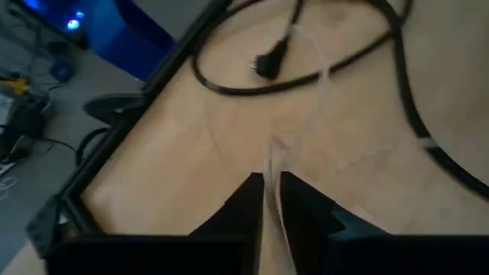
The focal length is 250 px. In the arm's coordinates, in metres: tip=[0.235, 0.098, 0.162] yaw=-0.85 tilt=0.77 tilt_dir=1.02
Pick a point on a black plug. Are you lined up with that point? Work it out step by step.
Black plug: at (269, 63)
Going straight down, the gripper lands at: (301, 216)
Error right in the picture ≈ -0.023 m
Error up in the picture ≈ 0.185 m
Picture right, in the arm's axes = (cos(yaw), sin(yaw)) = (cos(-0.85), sin(-0.85)) = (0.660, -0.751)
Picture up, in the arm's axes = (-sin(yaw), cos(yaw)) = (0.751, 0.660)
Move = error right * picture right + error up * picture up = -0.023 * (0.660, -0.751) + 0.185 * (0.751, 0.660) = (0.124, 0.139) m
Target = tip + move = (0.235, 0.098) + (0.124, 0.139) = (0.359, 0.237) m
Distance to move = sqrt(0.124^2 + 0.139^2) = 0.186 m
Lined up (within 0.02 m)? 0.186 >= 0.02, so no
